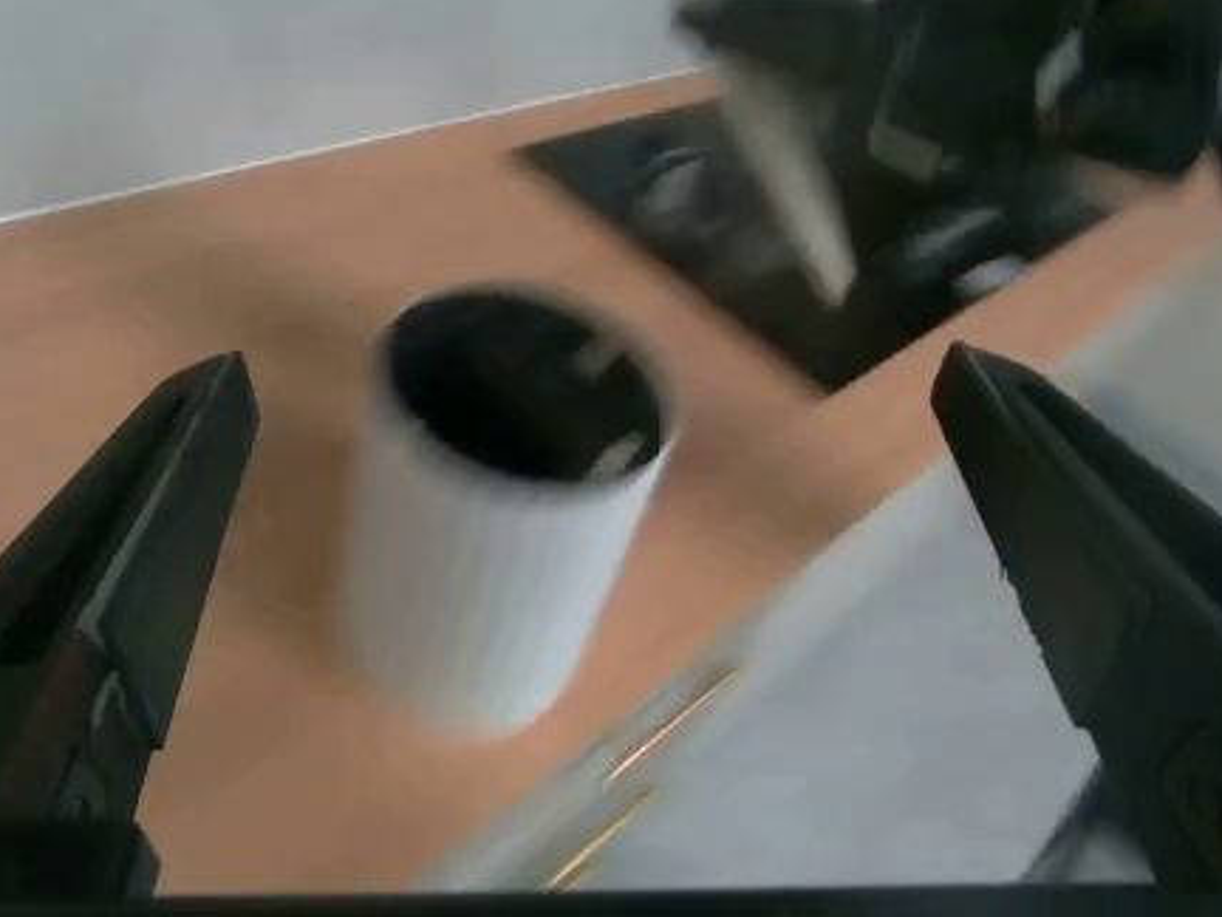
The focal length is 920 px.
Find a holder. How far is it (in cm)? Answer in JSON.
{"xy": [487, 536], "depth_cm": 37.5}
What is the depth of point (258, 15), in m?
0.73
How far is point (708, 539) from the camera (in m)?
0.63
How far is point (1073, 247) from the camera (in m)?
1.07
